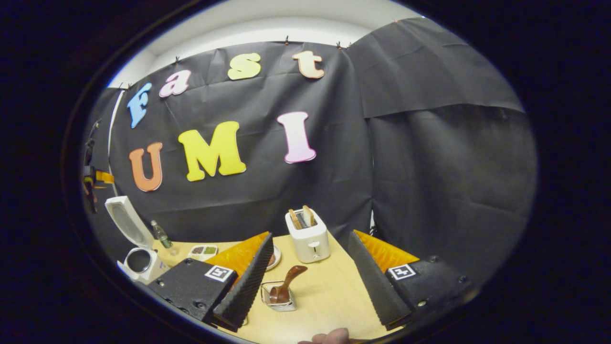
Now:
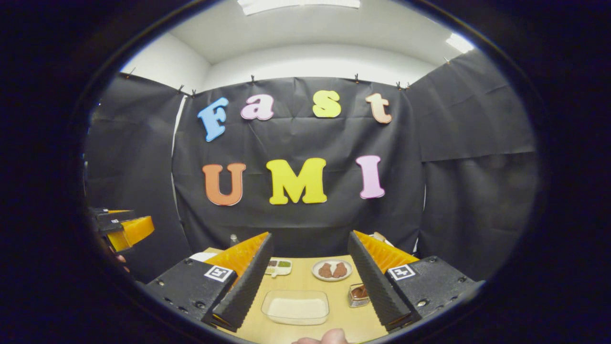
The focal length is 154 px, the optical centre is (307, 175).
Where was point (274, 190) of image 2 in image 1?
[189, 165]
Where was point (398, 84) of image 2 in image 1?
[338, 44]
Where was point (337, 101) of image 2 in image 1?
[257, 61]
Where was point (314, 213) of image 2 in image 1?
[236, 187]
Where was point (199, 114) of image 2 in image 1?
[128, 104]
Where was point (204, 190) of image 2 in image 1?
[133, 178]
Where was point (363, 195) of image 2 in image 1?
[288, 159]
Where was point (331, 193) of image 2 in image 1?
[250, 160]
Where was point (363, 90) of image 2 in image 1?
[292, 49]
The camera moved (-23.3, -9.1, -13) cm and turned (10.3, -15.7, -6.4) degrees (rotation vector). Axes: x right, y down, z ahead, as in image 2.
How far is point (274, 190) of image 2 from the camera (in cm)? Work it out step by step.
In image 1: (189, 165)
Lens distortion: too large to triangulate
Estimated depth ≈ 91.9 cm
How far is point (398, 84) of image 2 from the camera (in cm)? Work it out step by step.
In image 1: (338, 44)
Lens distortion: too large to triangulate
Estimated depth ≈ 105.0 cm
